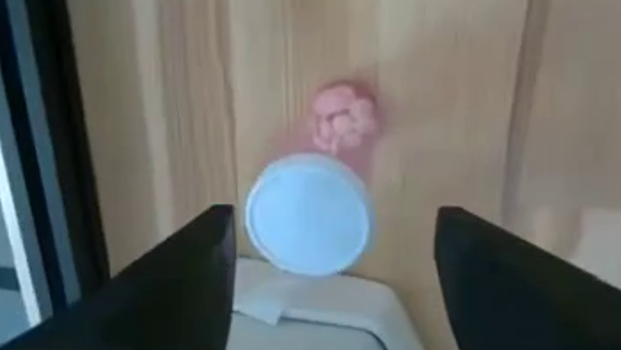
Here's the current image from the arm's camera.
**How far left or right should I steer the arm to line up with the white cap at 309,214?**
6 millimeters left

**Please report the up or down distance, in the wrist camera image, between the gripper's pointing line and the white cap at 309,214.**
3 millimeters up

